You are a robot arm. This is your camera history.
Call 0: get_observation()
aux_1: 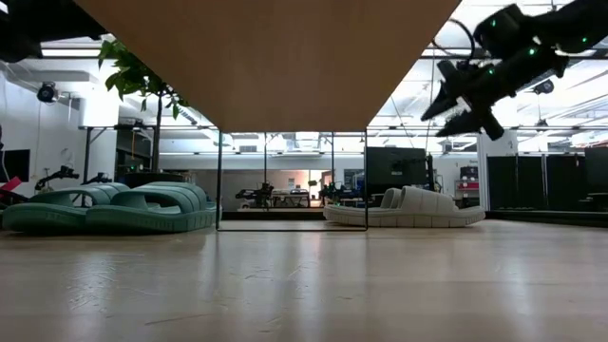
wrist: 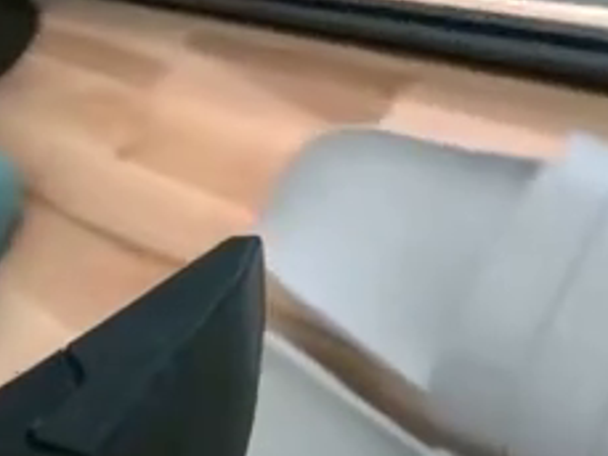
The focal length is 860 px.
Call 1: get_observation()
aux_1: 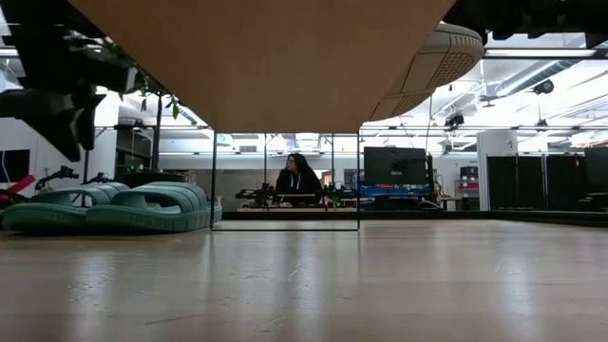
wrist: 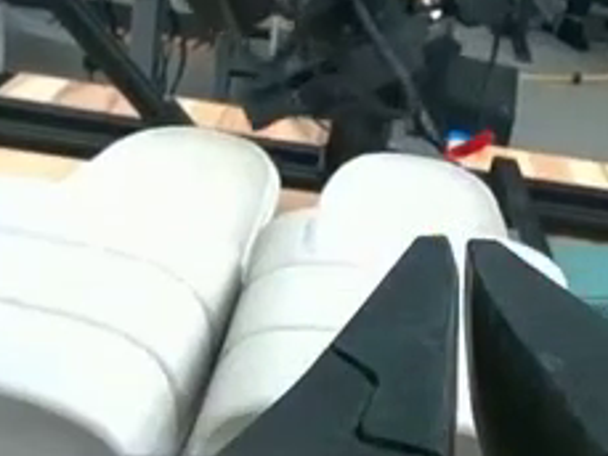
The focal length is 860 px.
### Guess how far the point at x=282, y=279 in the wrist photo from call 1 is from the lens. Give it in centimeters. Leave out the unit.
24.1

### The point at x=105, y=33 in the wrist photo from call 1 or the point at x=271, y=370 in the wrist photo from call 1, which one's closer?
point at x=271, y=370 in the wrist photo from call 1

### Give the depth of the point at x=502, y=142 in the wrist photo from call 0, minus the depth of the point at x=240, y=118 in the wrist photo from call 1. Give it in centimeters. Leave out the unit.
-53.5

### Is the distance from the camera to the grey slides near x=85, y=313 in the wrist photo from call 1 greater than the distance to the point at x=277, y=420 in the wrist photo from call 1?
Yes

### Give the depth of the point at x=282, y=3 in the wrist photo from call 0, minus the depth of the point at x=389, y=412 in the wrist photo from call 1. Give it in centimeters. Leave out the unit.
38.6

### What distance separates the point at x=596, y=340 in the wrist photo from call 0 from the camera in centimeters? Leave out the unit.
25.9

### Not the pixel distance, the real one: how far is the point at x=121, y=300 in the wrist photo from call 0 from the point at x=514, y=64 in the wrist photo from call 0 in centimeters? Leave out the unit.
21.7

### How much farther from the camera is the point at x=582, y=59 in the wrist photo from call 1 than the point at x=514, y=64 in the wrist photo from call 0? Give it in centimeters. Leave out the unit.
414.6

